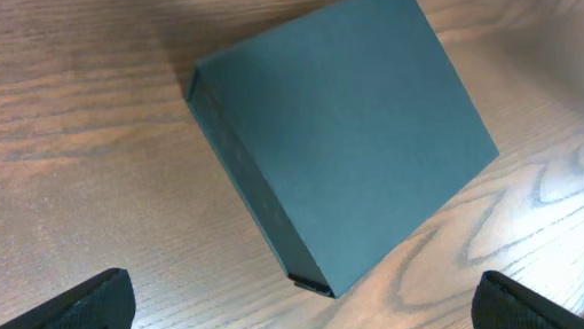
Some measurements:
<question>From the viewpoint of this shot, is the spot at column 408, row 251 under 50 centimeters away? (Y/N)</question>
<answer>Y</answer>
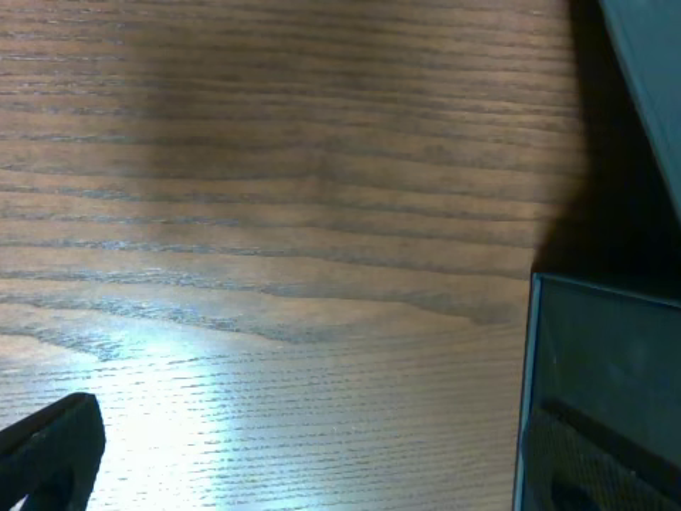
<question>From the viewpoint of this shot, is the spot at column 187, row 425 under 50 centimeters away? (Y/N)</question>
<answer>Y</answer>
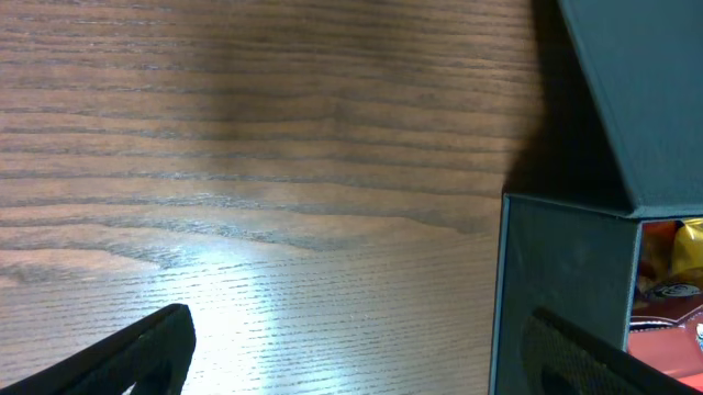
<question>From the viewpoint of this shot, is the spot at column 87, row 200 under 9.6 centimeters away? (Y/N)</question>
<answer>N</answer>
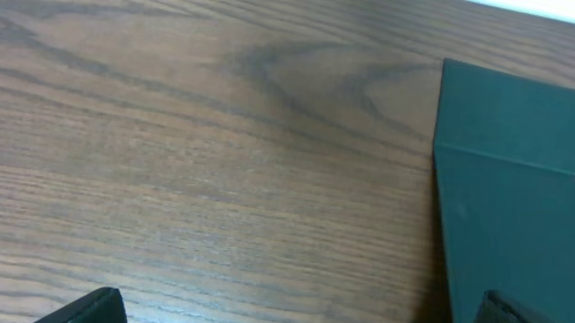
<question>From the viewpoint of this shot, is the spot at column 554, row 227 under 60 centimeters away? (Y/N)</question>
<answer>Y</answer>
